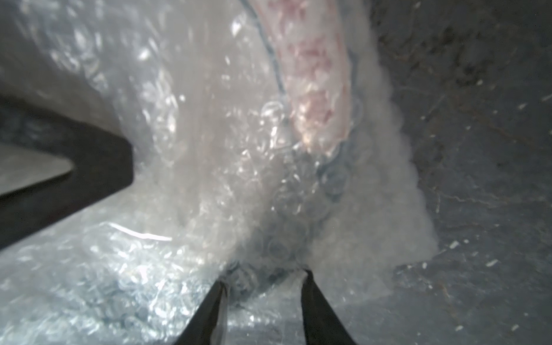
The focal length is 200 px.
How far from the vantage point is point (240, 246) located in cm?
9.2

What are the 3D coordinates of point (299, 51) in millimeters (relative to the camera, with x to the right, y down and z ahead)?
(8, -39, 68)

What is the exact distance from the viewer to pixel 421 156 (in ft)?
0.325

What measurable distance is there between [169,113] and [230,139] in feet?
0.072

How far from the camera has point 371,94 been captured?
0.085 meters

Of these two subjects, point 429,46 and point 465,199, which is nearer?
point 429,46

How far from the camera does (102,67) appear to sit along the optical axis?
0.061 metres

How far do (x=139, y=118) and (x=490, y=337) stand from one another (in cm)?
28.6

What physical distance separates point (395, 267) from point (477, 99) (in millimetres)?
93

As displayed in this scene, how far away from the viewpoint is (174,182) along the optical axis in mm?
76

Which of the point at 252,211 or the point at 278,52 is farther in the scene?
the point at 252,211

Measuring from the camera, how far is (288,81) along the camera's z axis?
68 millimetres

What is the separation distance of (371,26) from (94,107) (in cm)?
10.2

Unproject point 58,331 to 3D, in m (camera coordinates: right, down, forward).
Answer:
(-0.113, 0.077, 0.099)

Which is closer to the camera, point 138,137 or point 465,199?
point 138,137

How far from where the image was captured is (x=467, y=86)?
8.9 cm

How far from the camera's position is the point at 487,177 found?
108mm
